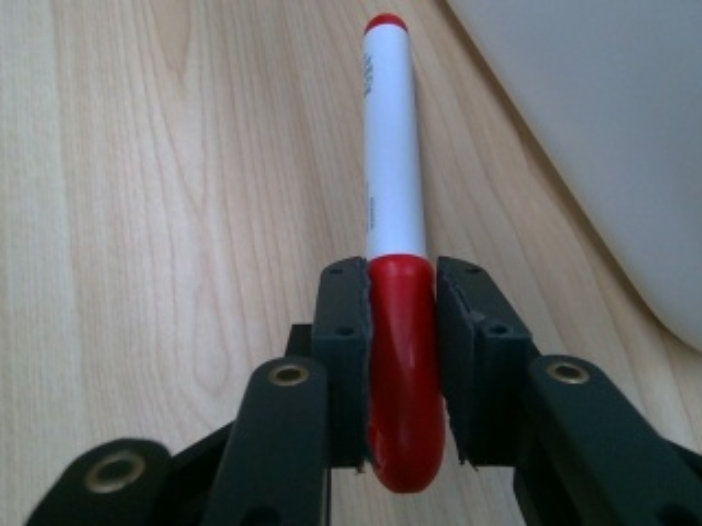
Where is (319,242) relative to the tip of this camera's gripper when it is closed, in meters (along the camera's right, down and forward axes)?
(-0.021, -0.015, 0.033)

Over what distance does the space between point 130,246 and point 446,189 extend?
0.322 feet

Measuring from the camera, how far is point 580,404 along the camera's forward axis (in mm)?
64

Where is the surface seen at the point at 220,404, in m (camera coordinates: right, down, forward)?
(-0.035, 0.039, 0.130)

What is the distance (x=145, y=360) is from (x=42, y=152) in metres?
0.075

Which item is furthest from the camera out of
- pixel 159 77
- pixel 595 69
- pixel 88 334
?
pixel 159 77

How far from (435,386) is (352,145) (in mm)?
90

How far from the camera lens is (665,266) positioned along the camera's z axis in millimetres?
119

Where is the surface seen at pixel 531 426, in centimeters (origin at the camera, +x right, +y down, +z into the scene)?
(2.7, 2.5, 7.1)

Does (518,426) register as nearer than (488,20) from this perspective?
Yes

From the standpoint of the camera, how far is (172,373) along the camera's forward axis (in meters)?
0.131

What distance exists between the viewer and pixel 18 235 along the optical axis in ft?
0.462

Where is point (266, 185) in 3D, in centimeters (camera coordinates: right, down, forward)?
(-2.6, -2.4, 15.0)

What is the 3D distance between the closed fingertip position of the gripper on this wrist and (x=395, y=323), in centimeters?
1.7

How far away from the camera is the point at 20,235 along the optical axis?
0.462ft

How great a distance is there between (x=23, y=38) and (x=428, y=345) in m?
0.169

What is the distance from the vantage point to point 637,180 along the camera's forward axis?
0.380ft

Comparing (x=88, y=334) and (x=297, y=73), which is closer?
(x=88, y=334)

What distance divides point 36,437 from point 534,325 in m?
0.141

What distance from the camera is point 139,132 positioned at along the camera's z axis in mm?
153

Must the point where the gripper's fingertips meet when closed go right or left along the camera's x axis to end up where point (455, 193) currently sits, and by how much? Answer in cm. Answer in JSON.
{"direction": "right", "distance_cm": 2.2}

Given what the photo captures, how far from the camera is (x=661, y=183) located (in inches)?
4.28

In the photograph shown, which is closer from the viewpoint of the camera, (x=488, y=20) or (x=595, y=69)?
(x=595, y=69)

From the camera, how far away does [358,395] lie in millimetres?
77

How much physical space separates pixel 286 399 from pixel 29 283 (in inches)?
4.32

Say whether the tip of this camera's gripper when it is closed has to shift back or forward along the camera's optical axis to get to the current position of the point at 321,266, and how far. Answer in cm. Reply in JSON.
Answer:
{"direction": "forward", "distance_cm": 3.1}

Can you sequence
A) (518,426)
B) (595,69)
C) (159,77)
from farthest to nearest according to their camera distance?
(159,77) > (595,69) > (518,426)
